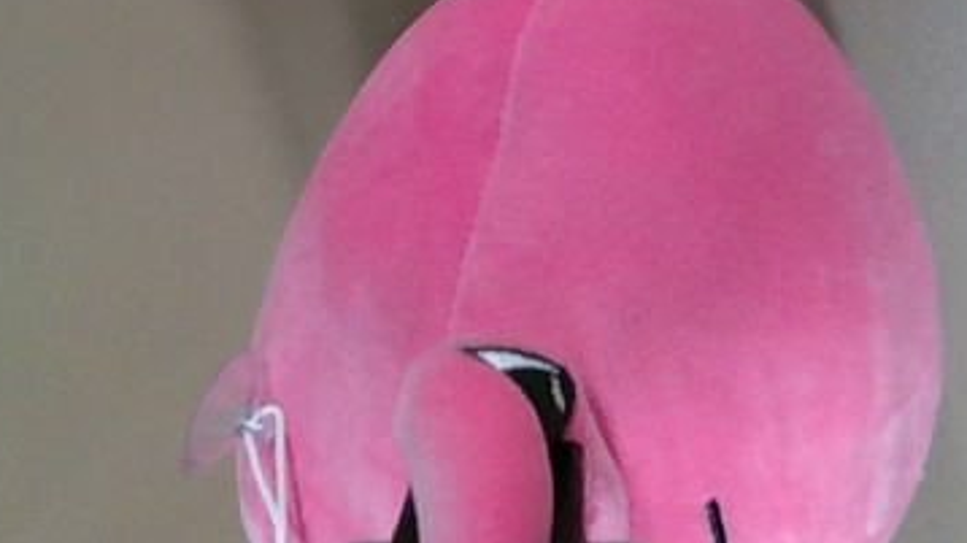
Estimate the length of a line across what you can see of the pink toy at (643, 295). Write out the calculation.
Actual span ~ 14.1 cm
Endpoints: (240, 485), (900, 175)
Apparent span = sqrt((900 - 240)**2 + (485 - 175)**2) = 729 px
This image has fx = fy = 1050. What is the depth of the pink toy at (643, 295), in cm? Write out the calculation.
Distance = focal length * actual span / apparent span = 1050 * 14.1 / 729 = 20.3 cm
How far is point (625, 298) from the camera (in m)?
0.18
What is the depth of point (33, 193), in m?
0.44
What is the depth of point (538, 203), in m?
0.18
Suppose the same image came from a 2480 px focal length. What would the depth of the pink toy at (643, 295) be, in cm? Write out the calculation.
Distance = focal length * actual span / apparent span = 2480 * 14.1 / 729 = 48.0 cm
